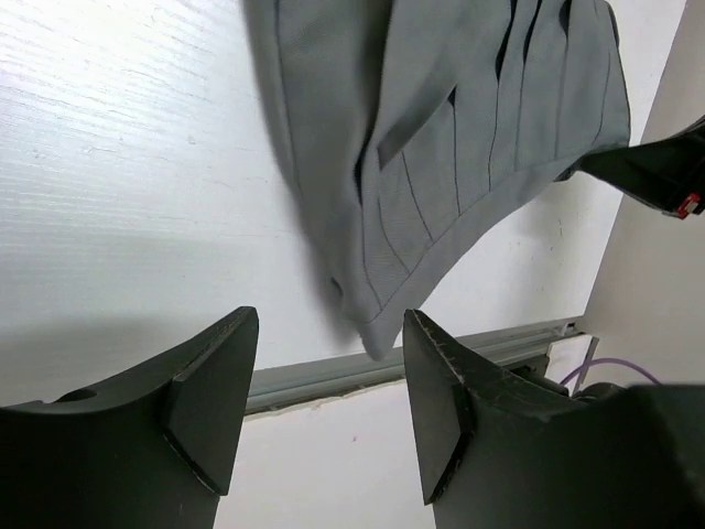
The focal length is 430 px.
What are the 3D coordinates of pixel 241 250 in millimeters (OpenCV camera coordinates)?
(-58, -10, 246)

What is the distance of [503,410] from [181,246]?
0.638 feet

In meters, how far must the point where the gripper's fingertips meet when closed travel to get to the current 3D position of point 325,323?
0.16

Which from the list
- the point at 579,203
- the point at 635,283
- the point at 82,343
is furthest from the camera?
the point at 635,283

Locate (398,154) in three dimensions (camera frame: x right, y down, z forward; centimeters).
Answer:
(3.5, -7.4, 28.0)

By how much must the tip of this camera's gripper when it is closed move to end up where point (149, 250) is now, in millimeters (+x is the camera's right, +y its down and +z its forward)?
(-90, -26, 61)

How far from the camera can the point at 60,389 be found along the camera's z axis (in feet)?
0.66

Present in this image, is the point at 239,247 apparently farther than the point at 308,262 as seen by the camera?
No

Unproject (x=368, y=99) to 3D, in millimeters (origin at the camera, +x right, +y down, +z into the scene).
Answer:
(14, -97, 247)

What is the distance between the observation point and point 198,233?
0.740ft

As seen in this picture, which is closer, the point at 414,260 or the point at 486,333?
the point at 414,260

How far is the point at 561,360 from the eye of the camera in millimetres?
711

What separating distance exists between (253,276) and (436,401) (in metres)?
0.18

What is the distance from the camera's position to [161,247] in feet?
0.70

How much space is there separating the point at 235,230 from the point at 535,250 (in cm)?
40.7

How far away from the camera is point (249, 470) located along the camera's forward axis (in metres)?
0.29

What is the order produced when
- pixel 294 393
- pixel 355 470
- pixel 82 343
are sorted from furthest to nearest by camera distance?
1. pixel 355 470
2. pixel 294 393
3. pixel 82 343

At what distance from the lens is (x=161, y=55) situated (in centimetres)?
18.9

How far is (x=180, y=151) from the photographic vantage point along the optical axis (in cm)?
20.7

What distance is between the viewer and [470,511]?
0.08 meters

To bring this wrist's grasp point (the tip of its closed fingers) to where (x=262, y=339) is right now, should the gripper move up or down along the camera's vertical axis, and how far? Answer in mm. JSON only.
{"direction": "down", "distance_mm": 29}

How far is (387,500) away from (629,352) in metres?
0.56

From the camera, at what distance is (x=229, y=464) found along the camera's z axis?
11.6 cm

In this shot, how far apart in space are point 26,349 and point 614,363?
861 millimetres

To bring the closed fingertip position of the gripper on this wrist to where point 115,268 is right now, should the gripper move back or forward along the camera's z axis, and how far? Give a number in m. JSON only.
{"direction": "forward", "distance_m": 0.053}

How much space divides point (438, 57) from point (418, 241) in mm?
123

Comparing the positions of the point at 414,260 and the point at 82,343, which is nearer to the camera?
the point at 82,343
